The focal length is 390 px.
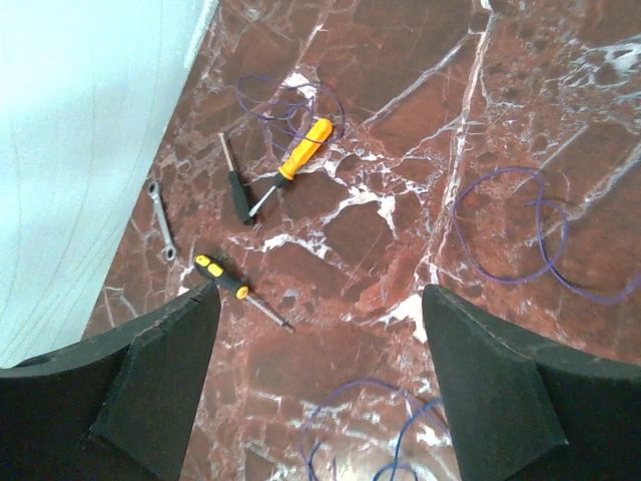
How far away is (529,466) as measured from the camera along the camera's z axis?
7.7 centimetres

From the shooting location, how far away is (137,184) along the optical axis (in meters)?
0.647

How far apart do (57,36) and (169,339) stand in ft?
1.898

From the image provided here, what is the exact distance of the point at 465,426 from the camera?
11.1 centimetres

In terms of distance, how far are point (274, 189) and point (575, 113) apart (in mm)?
287

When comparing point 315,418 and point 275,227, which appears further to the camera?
point 275,227

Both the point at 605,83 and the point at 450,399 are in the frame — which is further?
the point at 605,83

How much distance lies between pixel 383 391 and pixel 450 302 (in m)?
0.224

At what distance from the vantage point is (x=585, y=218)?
27.0 cm

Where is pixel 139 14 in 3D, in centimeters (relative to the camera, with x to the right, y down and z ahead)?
(-26.6, -33.2, 56.3)

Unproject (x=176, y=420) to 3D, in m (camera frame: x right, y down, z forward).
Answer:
(-0.042, 0.051, 0.113)

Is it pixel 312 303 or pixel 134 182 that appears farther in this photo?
pixel 134 182

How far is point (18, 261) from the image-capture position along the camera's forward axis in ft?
1.836

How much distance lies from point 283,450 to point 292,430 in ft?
0.070

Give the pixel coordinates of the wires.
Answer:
(541, 235)

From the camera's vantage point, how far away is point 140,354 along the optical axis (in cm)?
9.0

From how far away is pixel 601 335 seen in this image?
25.2 centimetres

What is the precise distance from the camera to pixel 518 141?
0.305m
